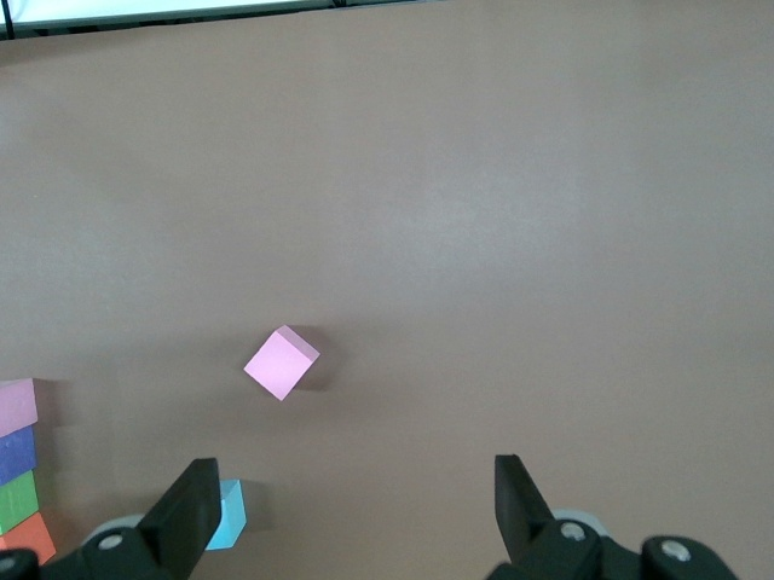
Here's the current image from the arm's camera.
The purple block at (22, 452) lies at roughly 0.59 m from the camera.
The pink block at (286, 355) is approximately 0.06 m in width.
